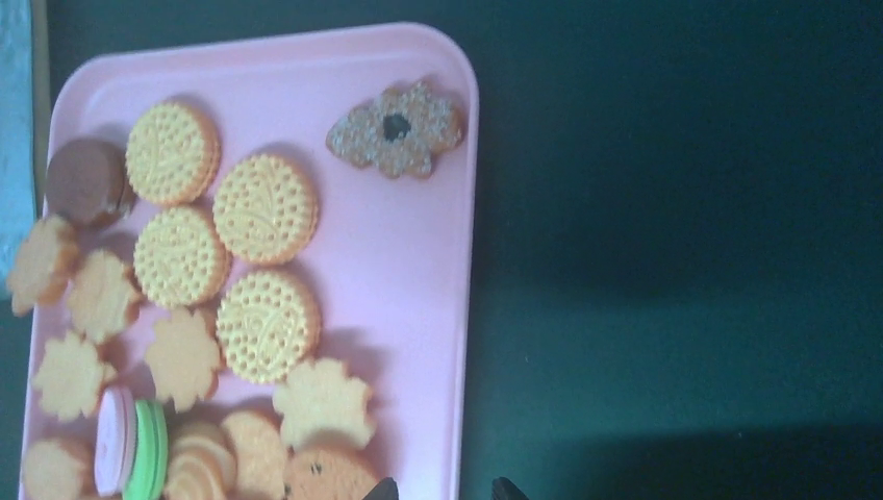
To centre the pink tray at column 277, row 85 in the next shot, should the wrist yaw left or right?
Left
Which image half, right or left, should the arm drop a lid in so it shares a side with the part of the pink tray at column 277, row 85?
Left
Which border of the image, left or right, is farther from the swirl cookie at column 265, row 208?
Right
